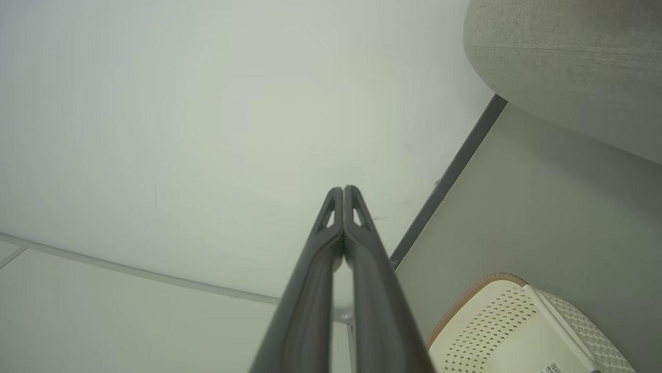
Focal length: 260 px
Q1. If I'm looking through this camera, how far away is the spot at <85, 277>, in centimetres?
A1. It's 89.3 cm away.

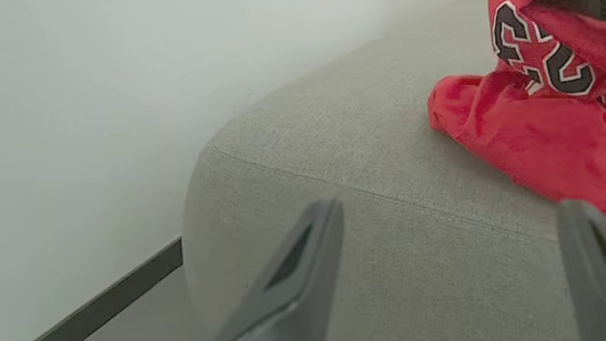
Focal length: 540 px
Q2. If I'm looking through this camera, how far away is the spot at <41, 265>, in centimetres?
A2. It's 79.0 cm away.

